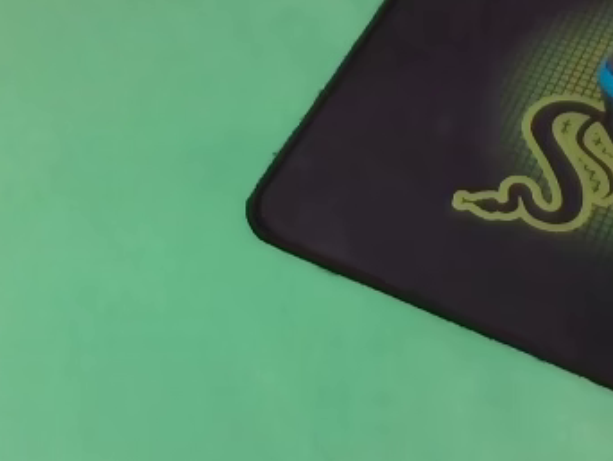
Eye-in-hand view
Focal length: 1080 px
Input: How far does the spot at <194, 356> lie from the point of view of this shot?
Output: Depth: 39.9 cm.
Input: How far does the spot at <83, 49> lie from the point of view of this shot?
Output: Depth: 49.1 cm.
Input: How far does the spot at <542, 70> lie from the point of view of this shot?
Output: Depth: 47.3 cm.
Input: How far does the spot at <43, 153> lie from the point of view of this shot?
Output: Depth: 45.6 cm.
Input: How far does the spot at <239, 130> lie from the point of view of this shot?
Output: Depth: 46.2 cm.
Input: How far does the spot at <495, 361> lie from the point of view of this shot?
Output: Depth: 39.7 cm.
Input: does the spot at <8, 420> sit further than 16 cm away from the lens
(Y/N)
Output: Y
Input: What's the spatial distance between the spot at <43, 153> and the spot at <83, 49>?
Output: About 6.1 cm, straight-line.
